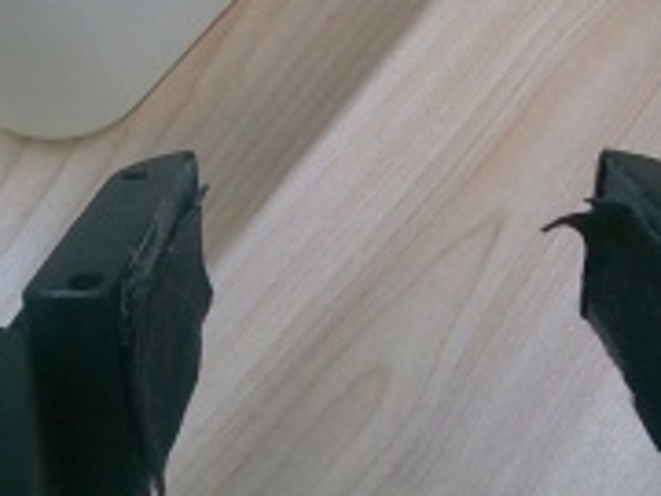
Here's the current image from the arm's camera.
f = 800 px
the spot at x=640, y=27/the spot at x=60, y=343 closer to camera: spot at x=60, y=343
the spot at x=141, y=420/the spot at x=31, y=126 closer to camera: spot at x=141, y=420
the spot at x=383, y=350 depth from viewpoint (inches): 7
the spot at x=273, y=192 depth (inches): 8
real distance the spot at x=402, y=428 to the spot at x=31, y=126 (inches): 4
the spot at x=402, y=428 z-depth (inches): 7
